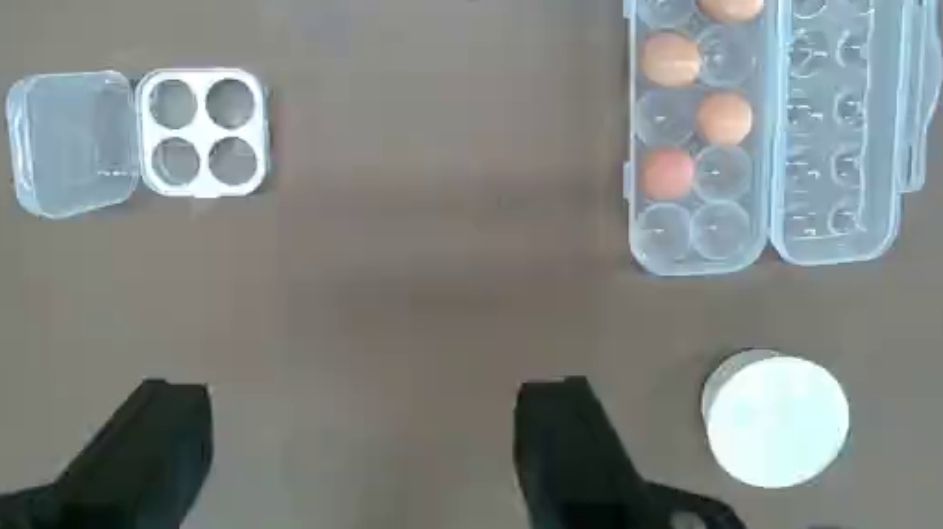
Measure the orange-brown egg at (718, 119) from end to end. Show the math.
Physical size ≈ 4.1 cm
Edge pixels: (696, 119), (751, 119)
Apparent size = 751 − 696 = 55 px
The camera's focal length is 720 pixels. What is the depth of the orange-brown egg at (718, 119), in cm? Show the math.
Distance = focal length × physical size / apparent size = 720 × 4.1 / 55 = 53.7 cm
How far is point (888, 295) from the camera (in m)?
0.613
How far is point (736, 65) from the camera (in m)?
0.565
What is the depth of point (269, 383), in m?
0.635
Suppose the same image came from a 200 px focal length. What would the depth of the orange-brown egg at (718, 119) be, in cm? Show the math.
Distance = focal length × physical size / apparent size = 200 × 4.1 / 55 = 14.9 cm
